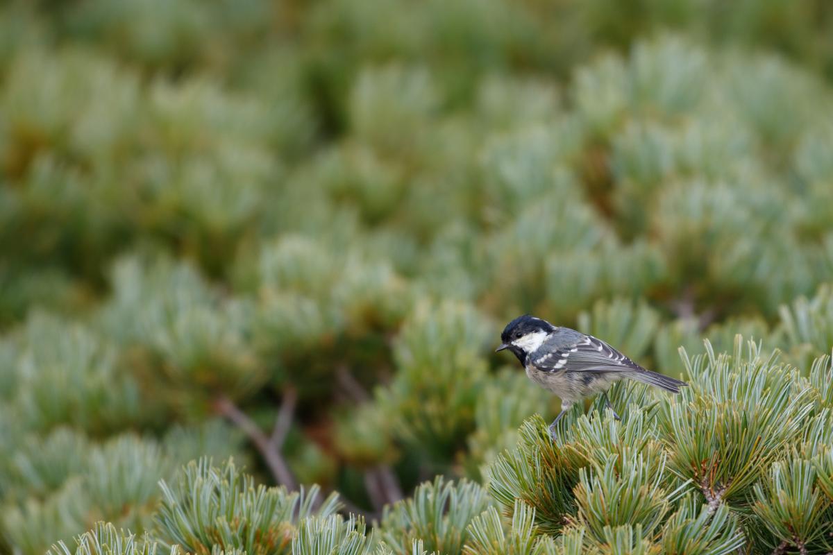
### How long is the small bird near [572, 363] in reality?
Around 10.3cm, longest side.

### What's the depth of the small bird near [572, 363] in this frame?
About 65.0cm.

